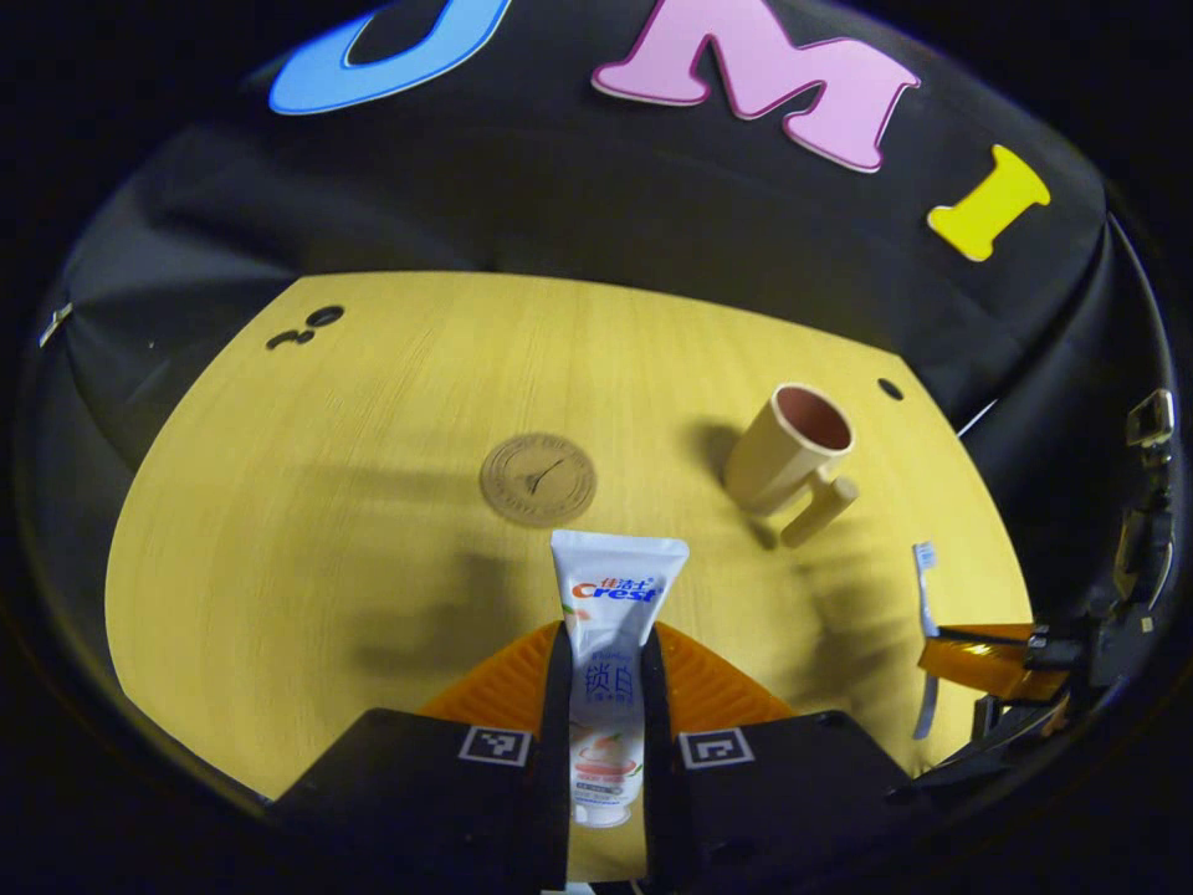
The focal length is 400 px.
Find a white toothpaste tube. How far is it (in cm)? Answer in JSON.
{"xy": [615, 569], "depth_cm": 13.2}
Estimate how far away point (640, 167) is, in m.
0.331
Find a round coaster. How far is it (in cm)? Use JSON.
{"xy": [538, 476], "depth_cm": 32.0}
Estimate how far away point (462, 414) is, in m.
0.348
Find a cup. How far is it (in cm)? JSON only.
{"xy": [797, 439], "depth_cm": 24.7}
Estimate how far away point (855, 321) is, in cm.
53.9
